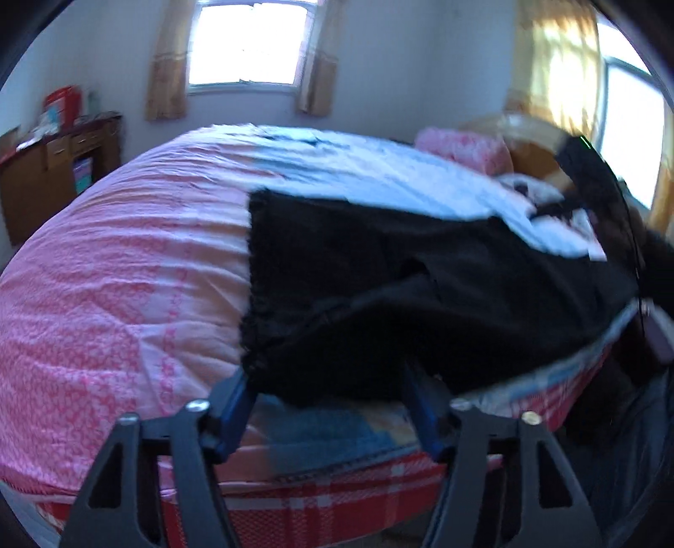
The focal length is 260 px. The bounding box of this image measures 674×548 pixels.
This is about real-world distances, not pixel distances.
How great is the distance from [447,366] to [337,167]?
1.421ft

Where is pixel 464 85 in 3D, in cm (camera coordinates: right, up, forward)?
(114.2, 171.1, 144.5)

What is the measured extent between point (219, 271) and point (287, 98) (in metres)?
2.306

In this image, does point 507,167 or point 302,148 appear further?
point 507,167

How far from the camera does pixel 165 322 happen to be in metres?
0.118

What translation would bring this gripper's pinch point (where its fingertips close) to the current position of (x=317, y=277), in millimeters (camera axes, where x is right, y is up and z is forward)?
(-7, 41, 29)

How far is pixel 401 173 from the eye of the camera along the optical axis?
53.4cm

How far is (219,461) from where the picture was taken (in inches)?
2.28

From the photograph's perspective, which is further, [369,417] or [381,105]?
[381,105]

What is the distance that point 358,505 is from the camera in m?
0.081

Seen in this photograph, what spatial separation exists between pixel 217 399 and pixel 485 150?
1.646m

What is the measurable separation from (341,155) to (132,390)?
61.8 cm

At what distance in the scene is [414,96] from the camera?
1964 mm

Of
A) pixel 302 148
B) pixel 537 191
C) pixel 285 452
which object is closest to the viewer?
pixel 285 452

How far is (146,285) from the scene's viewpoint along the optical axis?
0.427 ft

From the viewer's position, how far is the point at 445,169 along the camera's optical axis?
81.9 cm

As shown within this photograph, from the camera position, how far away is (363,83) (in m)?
1.804

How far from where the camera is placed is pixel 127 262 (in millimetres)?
137

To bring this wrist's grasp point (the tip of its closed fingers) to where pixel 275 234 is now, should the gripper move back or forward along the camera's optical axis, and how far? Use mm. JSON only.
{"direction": "forward", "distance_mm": 54}

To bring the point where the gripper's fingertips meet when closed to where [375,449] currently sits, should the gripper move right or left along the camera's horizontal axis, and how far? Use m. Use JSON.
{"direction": "right", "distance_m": 0.021}

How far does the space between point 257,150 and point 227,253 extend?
0.357 m

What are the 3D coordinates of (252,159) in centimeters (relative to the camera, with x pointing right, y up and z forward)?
(-12.5, 21.0, 37.1)

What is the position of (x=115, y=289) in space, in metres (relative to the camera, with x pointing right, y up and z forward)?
(-0.133, -0.001, 0.120)

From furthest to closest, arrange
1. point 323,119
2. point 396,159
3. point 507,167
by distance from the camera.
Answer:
point 323,119 > point 507,167 > point 396,159

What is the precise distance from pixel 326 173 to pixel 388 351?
1.236 feet

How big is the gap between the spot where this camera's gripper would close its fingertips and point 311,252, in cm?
7.5
